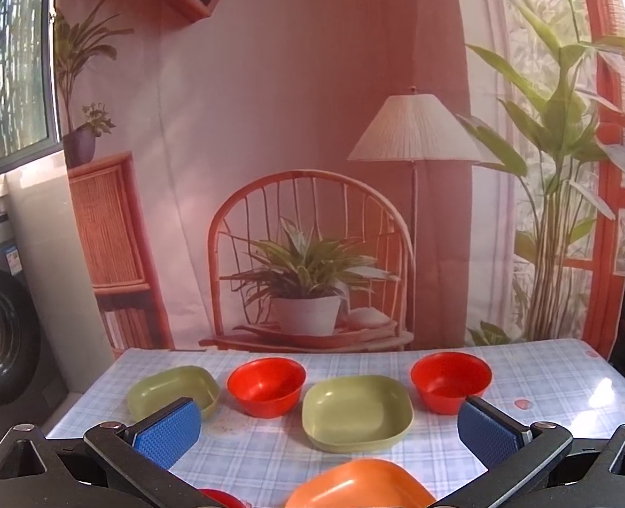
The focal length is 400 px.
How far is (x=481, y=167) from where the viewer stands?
69.4 centimetres

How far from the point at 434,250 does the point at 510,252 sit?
0.160 metres

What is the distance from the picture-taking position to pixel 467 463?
1.375 ft

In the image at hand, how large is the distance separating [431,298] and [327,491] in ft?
1.633

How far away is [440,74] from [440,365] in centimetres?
50.8

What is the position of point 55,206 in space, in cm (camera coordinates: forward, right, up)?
(126.8, -95.6, 20.5)

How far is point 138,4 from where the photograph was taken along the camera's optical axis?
670mm

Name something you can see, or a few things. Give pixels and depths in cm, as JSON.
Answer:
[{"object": "orange plate", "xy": [360, 483], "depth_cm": 40.6}]

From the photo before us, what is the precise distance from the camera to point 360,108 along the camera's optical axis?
690 mm

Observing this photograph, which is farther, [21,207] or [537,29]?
[21,207]

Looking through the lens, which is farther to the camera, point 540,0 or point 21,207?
point 21,207

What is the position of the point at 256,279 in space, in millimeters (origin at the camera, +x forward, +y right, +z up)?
(822, -115, -51)

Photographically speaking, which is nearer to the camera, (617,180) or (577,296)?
(617,180)

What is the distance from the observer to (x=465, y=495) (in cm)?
5.7

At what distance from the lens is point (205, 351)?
2.555ft

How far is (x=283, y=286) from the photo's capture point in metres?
0.818

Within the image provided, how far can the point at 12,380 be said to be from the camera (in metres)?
1.136

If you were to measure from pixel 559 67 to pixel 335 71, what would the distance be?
0.435 m
